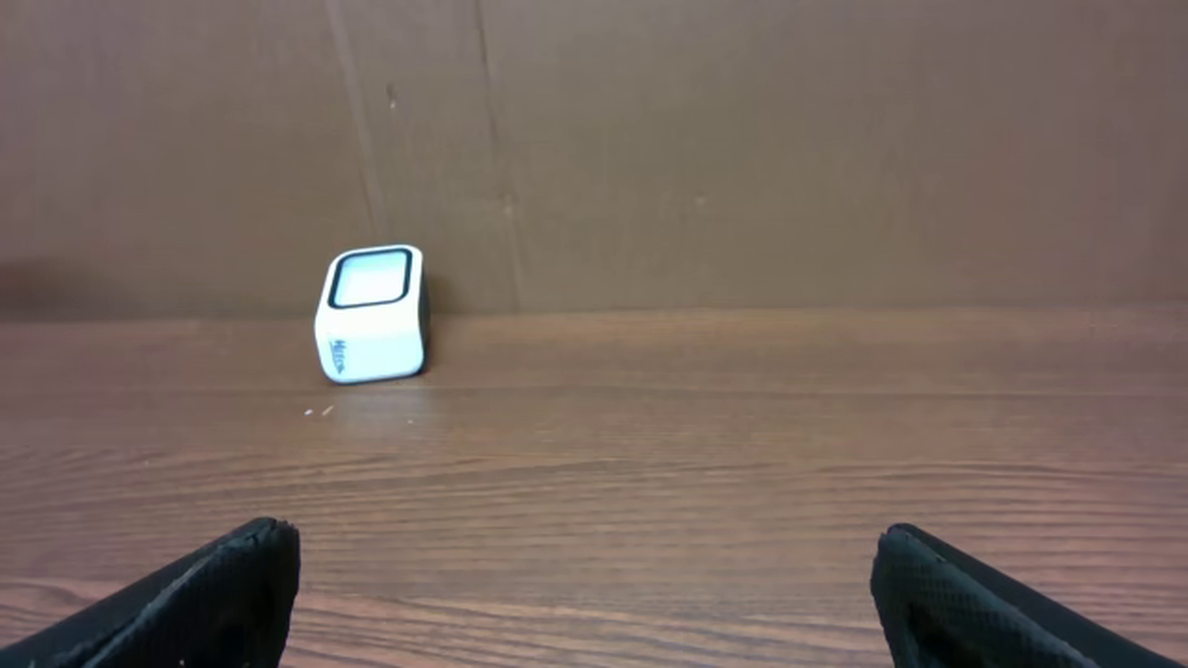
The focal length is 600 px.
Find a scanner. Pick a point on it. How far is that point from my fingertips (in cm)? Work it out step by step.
Where the fingertips would meet: pixel (587, 552), depth ≈ 9.5 cm
Scanner: pixel (374, 310), depth ≈ 51.8 cm
Ahead = object depth − fingertip depth = 51.8 − 9.5 = 42.3 cm
Right of the fingertips ≈ -18.5 cm
Down from the fingertips ≈ -5.3 cm
Total distance = √(ahead² + right² + down²) = √(42.3² + (-18.5)² + (-5.3)²) = 46.5 cm
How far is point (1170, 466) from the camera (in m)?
0.363
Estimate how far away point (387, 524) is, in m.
0.370
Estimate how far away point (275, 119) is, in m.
0.601
